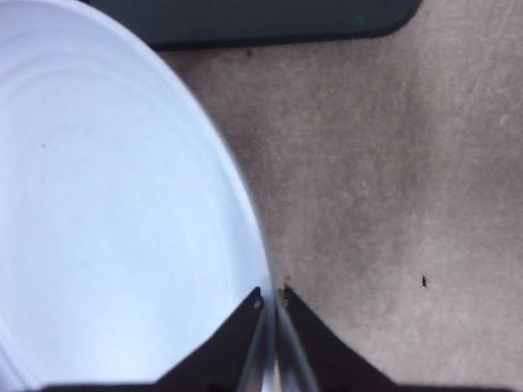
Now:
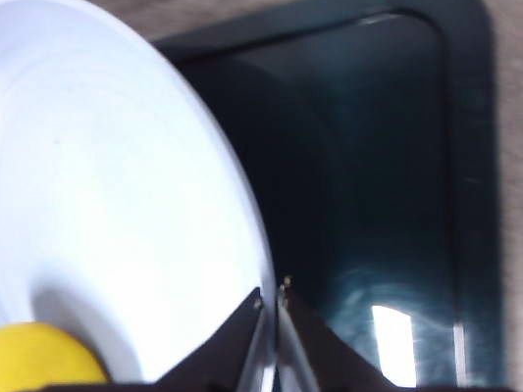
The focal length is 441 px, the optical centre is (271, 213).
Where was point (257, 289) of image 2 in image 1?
on the gripper
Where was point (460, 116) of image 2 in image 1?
out of view
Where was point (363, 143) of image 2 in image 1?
out of view
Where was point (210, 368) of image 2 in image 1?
on the gripper
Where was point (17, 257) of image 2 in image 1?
out of view
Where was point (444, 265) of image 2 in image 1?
out of view
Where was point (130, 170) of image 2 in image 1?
out of view
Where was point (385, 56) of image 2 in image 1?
out of view
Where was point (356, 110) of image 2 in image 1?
out of view
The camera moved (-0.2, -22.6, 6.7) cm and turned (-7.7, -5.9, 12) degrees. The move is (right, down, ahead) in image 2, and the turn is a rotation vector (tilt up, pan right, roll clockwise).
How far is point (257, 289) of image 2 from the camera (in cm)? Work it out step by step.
In image 1: it moves with the camera, so can't triangulate
Depth: about 12.5 cm
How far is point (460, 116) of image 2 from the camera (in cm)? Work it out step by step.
In image 1: out of view, so can't triangulate
Depth: about 13.2 cm
